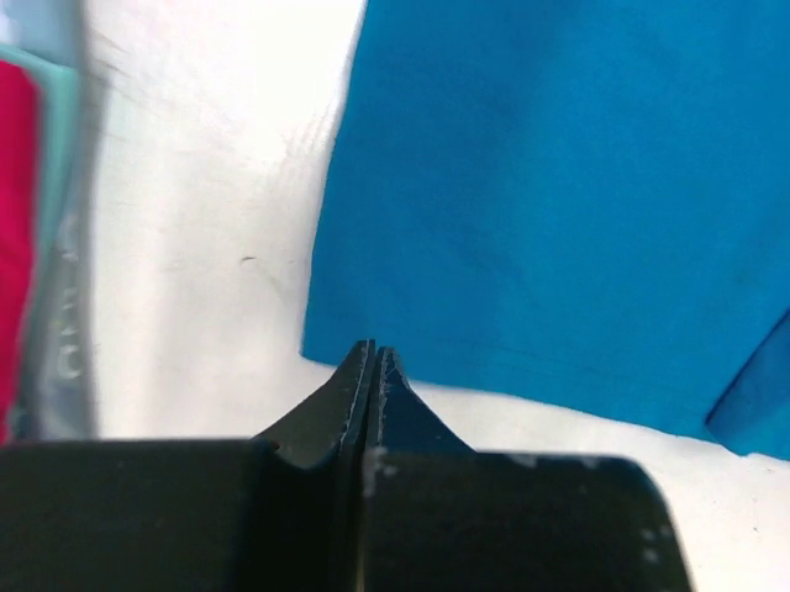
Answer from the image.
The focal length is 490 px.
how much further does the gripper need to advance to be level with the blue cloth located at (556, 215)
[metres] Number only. 0.047
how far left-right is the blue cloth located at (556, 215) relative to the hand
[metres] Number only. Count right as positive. 0.060
